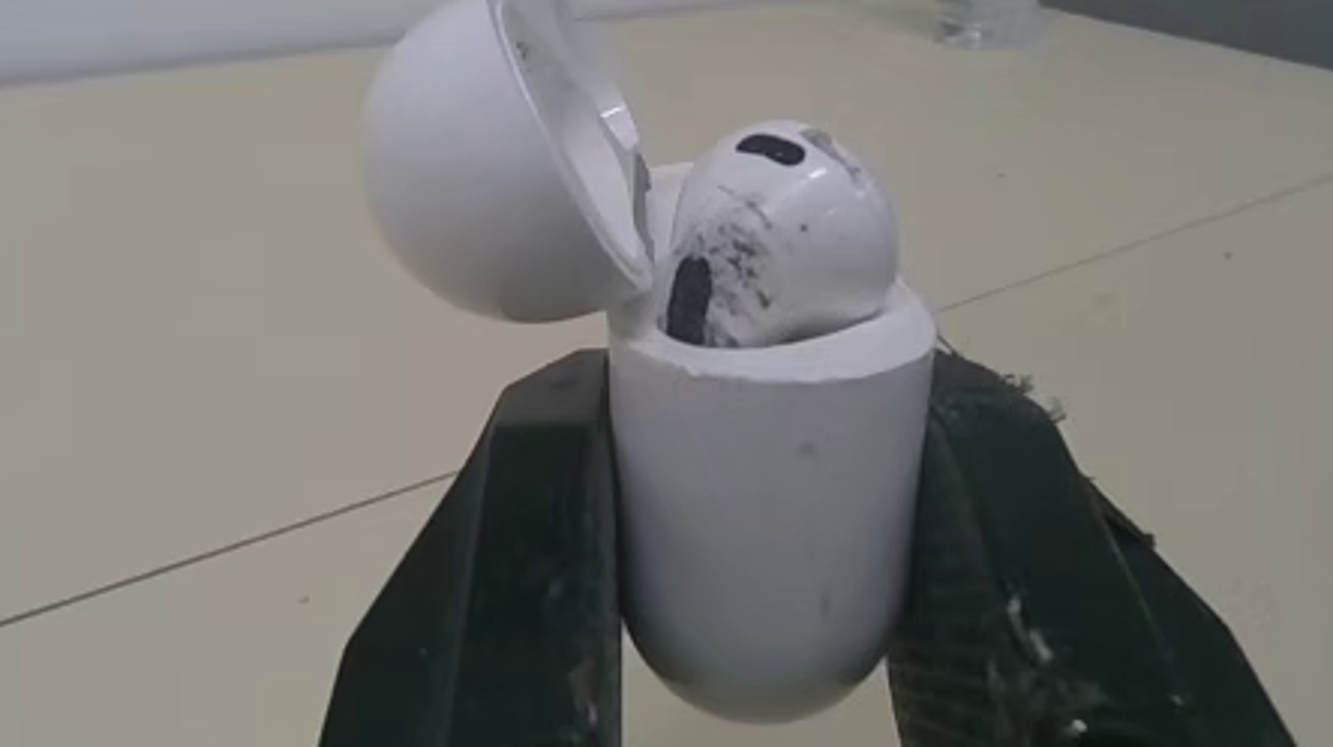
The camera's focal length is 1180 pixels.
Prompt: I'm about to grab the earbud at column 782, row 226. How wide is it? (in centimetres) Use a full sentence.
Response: To grasp the earbud at column 782, row 226, the gripper must open about 1.4 cm.

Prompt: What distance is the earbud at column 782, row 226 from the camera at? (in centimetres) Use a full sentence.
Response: From the viewpoint of this photo, the earbud at column 782, row 226 is 7.1 cm away.

